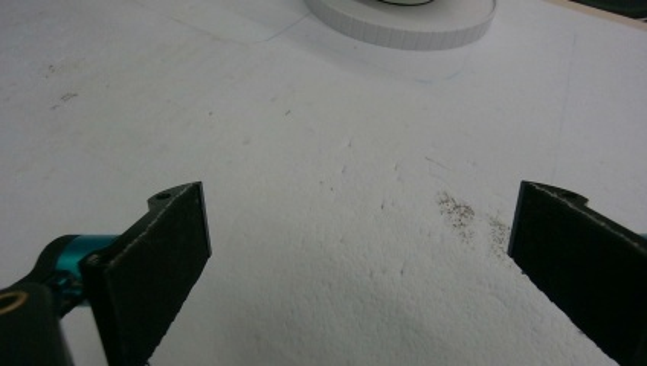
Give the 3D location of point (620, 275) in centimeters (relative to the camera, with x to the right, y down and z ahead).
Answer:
(5.9, 1.8, 6.6)

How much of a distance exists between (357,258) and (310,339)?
3.8 cm

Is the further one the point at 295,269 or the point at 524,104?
the point at 524,104

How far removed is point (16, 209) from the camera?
5.71 inches

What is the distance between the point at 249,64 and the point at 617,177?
0.231 metres

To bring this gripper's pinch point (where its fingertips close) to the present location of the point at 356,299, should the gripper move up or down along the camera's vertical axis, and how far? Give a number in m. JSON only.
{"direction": "down", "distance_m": 0.041}

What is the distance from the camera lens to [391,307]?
13.3cm

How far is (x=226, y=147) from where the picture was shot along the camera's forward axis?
177 millimetres

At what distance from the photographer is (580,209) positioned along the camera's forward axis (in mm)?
75

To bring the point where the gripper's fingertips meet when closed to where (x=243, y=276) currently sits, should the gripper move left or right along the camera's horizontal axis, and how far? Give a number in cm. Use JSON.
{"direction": "left", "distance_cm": 4.1}

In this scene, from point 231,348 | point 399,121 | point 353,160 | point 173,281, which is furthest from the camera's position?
point 399,121

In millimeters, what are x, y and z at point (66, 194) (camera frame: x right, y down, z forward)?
(-118, 6, 152)

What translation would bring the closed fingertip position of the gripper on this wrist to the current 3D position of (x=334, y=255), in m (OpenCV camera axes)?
(-0.004, 0.025, 0.032)

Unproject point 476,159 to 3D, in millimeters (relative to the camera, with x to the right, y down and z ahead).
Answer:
(86, -13, 185)

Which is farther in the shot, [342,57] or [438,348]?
[342,57]

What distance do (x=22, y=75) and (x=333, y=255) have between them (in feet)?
0.701

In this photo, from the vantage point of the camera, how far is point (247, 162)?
0.564 ft

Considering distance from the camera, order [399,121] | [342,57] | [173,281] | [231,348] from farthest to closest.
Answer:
1. [342,57]
2. [399,121]
3. [231,348]
4. [173,281]

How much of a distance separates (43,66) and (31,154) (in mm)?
76

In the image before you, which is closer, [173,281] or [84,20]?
[173,281]

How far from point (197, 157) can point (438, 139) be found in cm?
13.4

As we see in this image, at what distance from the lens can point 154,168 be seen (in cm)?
16.5

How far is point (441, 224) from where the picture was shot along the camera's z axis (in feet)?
0.518

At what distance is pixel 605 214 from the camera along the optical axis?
169 millimetres

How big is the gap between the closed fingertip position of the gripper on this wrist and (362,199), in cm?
5.2

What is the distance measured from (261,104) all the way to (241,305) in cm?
11.9

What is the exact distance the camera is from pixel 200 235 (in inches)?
3.41
